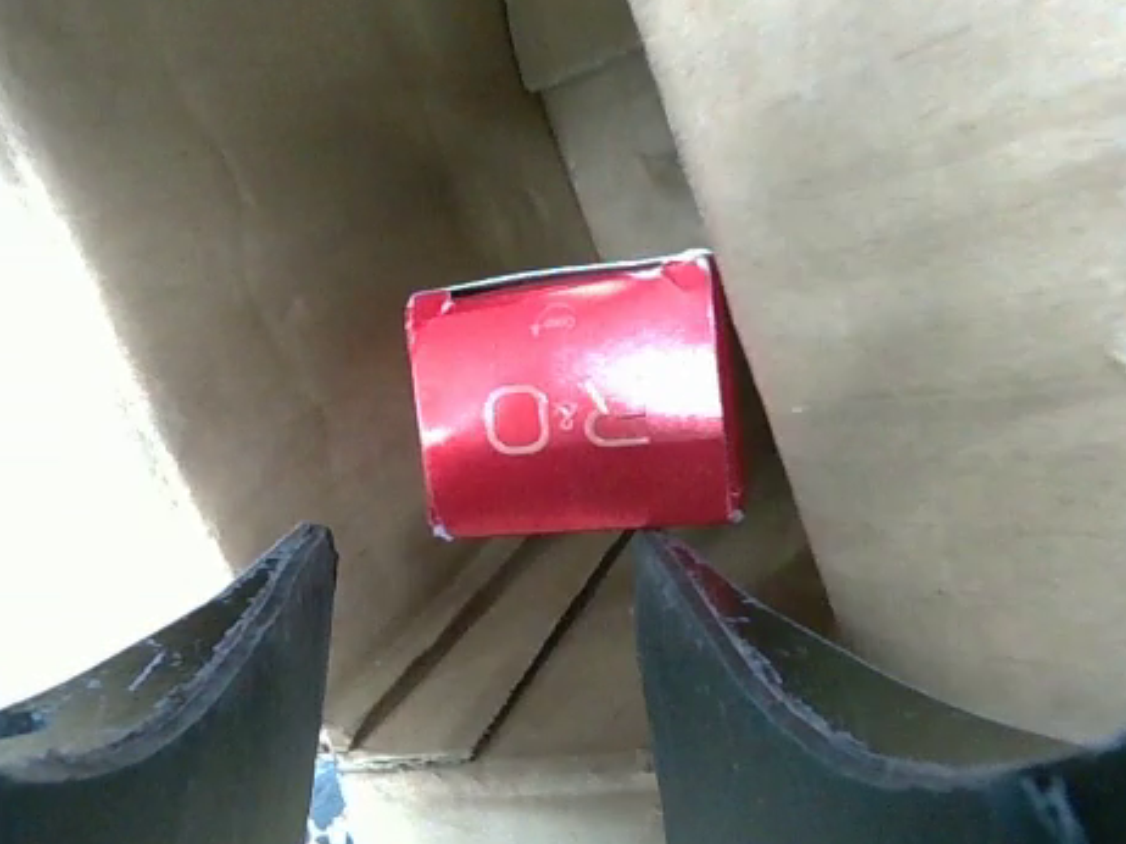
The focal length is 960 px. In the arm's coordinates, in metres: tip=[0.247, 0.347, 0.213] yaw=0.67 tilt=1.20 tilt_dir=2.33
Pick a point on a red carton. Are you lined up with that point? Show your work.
Red carton: at (573, 386)
Spot straight below the gripper: (488, 556)
Error right in the image ≈ 0.016 m
Error up in the image ≈ 0.022 m
Image right, in the arm's axes = (cos(yaw), sin(yaw)) = (cos(0.67), sin(0.67)) = (0.784, 0.621)
Image up, in the arm's axes = (-sin(yaw), cos(yaw)) = (-0.621, 0.784)
Move = error right × image right + error up × image up = 0.016 × (0.784, 0.621) + 0.022 × (-0.621, 0.784) = (-0.001, 0.027) m
New position = tip + move = (0.247, 0.347) + (-0.001, 0.027) = (0.246, 0.374) m
Distance to move = √((-0.001)² + 0.027²) = 0.027 m
Lined up (within 0.02 m)? 0.027 ≥ 0.02, so no
